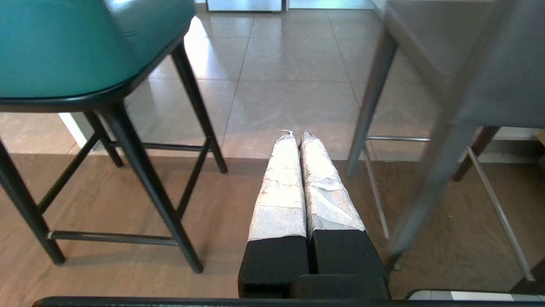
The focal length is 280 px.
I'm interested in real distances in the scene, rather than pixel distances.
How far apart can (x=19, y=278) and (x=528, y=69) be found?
115.3 cm

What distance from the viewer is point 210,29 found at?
1.938m

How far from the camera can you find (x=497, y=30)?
28.4cm

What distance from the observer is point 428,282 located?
731mm

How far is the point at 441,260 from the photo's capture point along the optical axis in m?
0.772

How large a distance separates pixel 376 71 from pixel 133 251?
2.740ft

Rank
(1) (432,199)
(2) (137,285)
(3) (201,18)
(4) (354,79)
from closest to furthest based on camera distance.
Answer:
1. (1) (432,199)
2. (2) (137,285)
3. (4) (354,79)
4. (3) (201,18)

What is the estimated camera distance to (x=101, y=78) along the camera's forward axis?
37.5 centimetres

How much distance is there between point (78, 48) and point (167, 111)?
963 millimetres

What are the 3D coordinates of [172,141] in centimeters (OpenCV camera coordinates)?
(-42.0, -7.3, 112.1)

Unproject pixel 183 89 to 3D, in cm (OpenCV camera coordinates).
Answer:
(-46.4, -35.2, 138.8)

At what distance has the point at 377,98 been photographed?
747 mm

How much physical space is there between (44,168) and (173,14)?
0.911 m

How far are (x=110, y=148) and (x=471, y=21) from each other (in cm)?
99.4

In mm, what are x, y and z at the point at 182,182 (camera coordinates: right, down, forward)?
(-325, 83, 972)

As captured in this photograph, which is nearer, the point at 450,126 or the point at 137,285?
the point at 450,126

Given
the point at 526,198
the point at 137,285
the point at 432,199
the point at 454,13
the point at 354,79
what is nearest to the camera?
the point at 454,13

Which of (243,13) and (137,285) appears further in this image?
(243,13)

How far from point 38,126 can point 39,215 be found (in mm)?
767

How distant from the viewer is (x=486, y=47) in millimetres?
298

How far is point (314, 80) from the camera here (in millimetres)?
1447

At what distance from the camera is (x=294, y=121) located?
1209 mm

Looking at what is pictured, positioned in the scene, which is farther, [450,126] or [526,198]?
[526,198]
